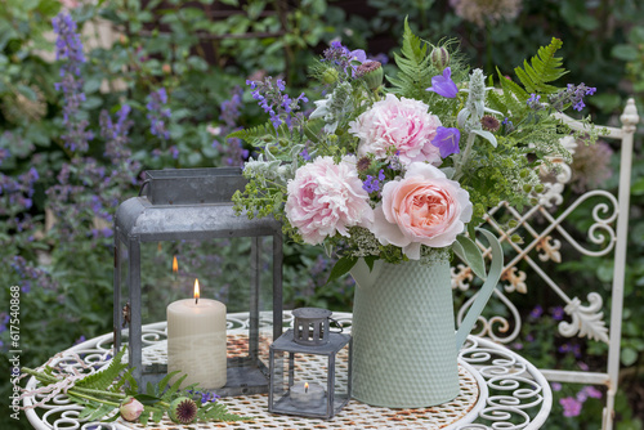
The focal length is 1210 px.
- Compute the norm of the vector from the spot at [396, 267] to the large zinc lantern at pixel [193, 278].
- Roughly 24 centimetres.
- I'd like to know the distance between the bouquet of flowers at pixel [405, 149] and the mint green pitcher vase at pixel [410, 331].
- Roughly 22 centimetres.
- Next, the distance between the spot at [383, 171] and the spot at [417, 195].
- Roughly 5 centimetres.
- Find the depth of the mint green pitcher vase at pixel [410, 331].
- Roughly 141 centimetres.
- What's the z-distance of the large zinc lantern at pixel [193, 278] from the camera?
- Roughly 145 centimetres.
